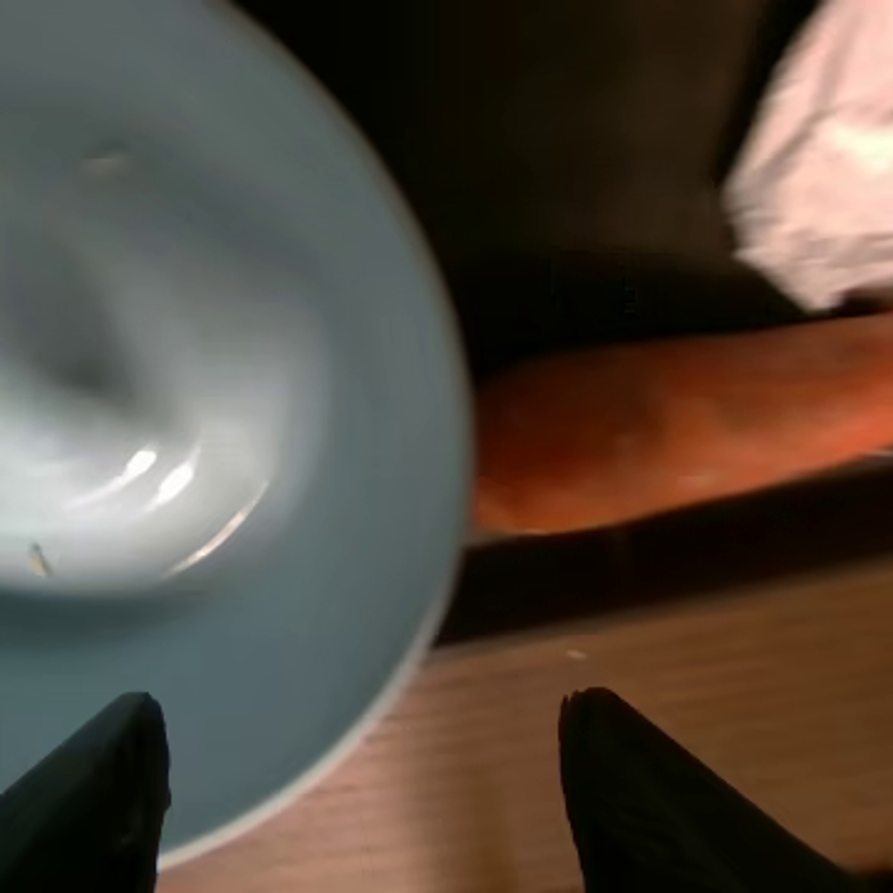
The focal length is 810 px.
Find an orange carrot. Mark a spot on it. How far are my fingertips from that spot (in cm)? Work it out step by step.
Where the fingertips would meet: pixel (357, 733), depth ≈ 9.5 cm
Orange carrot: pixel (626, 432), depth ≈ 12.0 cm
Forward = object depth - fingertip depth = 12.0 - 9.5 = 2.5 cm
Right of the fingertips ≈ 4.0 cm
Down from the fingertips ≈ -3.6 cm
Distance = √(forward² + right² + down²) = √(2.5² + 4.0² + (-3.6)²) = 5.9 cm
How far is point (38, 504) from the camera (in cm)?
13.2
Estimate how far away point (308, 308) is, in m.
0.12
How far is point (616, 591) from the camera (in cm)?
16.6
